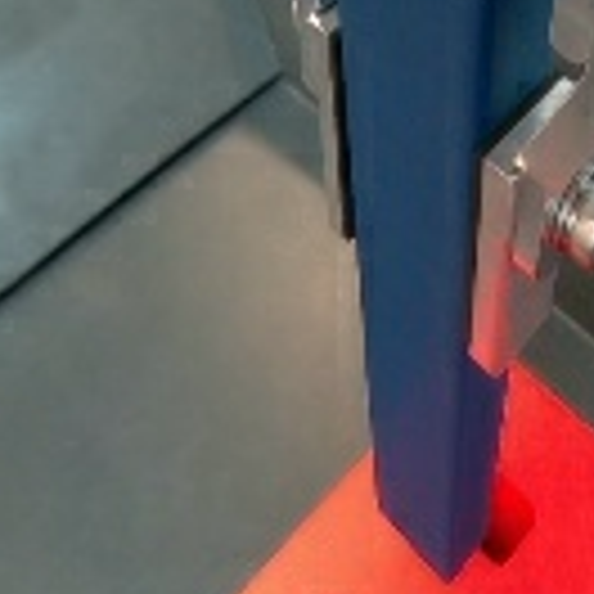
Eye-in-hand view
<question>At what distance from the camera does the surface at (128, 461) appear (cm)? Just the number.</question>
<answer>35.5</answer>
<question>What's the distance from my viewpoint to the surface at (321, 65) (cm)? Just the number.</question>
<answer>13.5</answer>
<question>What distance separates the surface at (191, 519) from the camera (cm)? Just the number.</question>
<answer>33.2</answer>
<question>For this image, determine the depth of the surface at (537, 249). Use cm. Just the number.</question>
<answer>11.3</answer>
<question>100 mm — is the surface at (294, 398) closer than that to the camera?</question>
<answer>no</answer>
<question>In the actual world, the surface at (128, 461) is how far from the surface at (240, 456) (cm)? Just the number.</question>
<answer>5.6</answer>
